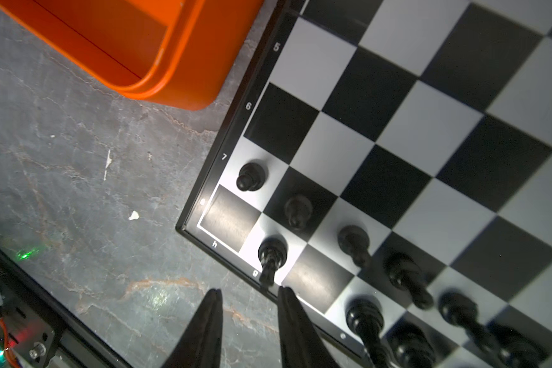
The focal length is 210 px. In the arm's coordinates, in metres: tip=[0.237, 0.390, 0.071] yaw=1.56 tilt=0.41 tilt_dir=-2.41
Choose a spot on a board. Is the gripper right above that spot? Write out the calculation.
Board: at (393, 111)
Spot straight below the gripper: (255, 277)
Error right in the image: about 0.063 m
Error up in the image: about 0.078 m
Image right, in the arm's axes = (cos(yaw), sin(yaw)) = (cos(1.56), sin(1.56)) = (0.011, 1.000)
Image up, in the arm's axes = (-sin(yaw), cos(yaw)) = (-1.000, 0.011)
Move = error right * image right + error up * image up = 0.063 * (0.011, 1.000) + 0.078 * (-1.000, 0.011) = (-0.077, 0.064) m
Goal = tip + move = (0.237, 0.390) + (-0.077, 0.064) = (0.160, 0.454) m
Distance to move = sqrt((-0.077)^2 + 0.064^2) = 0.100 m
Lined up (within 0.02 m)? 0.100 >= 0.02, so no
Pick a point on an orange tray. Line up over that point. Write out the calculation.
Orange tray: at (109, 34)
Spot straight below the gripper: (255, 277)
Error right in the image: about -0.114 m
Error up in the image: about 0.134 m
Image right, in the arm's axes = (cos(yaw), sin(yaw)) = (cos(1.56), sin(1.56)) = (0.011, 1.000)
Image up, in the arm's axes = (-sin(yaw), cos(yaw)) = (-1.000, 0.011)
Move = error right * image right + error up * image up = -0.114 * (0.011, 1.000) + 0.134 * (-1.000, 0.011) = (-0.135, -0.113) m
Goal = tip + move = (0.237, 0.390) + (-0.135, -0.113) = (0.102, 0.277) m
Distance to move = sqrt((-0.135)^2 + (-0.113)^2) = 0.176 m
Already lined up (within 0.02 m)? 0.176 >= 0.02, so no
